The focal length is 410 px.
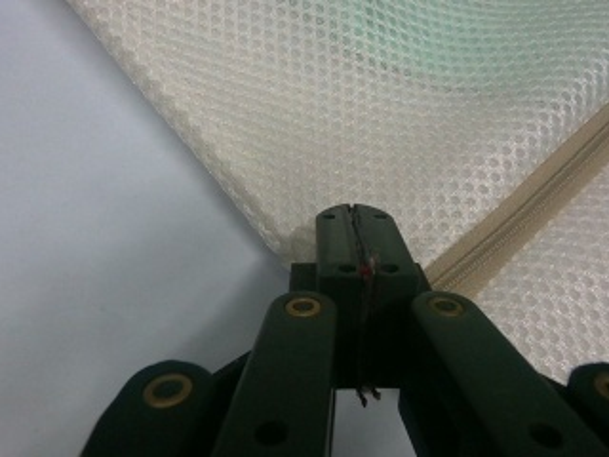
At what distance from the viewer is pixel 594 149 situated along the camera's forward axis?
0.444ft

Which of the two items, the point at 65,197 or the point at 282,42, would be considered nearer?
the point at 65,197

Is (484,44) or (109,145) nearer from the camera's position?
(109,145)

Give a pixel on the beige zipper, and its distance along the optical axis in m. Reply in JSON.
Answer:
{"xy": [566, 172], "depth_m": 0.132}

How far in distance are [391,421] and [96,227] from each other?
0.09 m

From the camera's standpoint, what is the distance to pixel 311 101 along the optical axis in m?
0.14

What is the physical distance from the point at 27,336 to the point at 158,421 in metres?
0.07

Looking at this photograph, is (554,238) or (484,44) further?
(484,44)

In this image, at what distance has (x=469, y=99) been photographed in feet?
0.46

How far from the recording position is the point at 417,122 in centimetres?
13.7

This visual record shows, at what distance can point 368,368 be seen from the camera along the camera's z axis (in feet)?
0.26

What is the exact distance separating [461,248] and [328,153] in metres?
0.05

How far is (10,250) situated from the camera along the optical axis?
0.11m

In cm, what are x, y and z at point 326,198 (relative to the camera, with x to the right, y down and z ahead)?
(0.7, -0.9, 12.4)

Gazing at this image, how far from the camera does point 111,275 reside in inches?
4.39

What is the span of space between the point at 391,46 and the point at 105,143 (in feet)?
0.33

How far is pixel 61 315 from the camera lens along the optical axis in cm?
10.7

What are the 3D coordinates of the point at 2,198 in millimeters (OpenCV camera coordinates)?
(-85, -8, 117)
